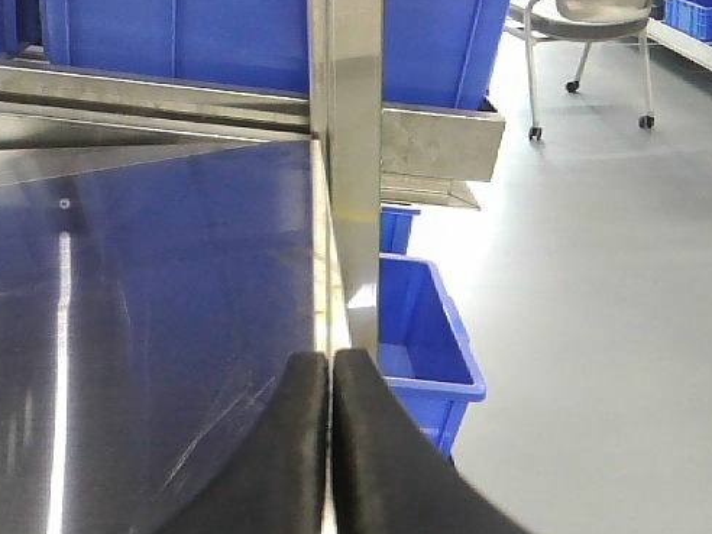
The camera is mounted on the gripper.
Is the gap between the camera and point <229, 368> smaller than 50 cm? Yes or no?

yes

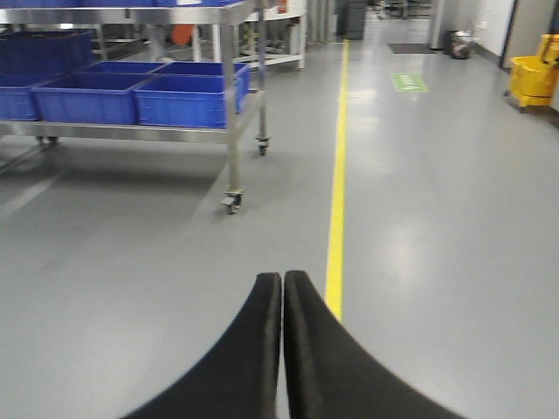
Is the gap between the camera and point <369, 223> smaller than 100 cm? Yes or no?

no

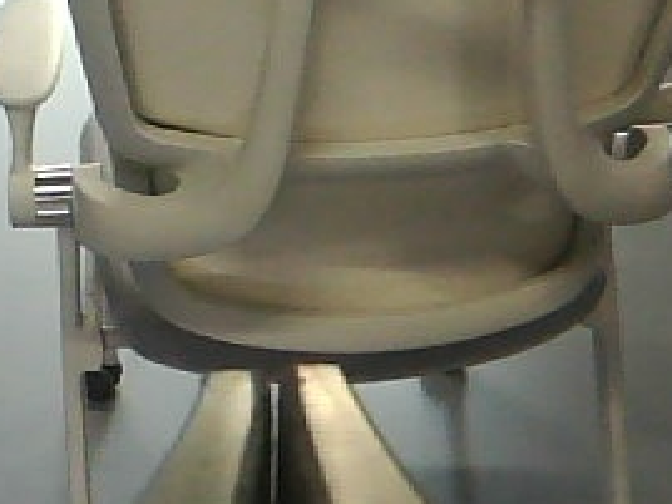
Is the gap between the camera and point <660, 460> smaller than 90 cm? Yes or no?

no

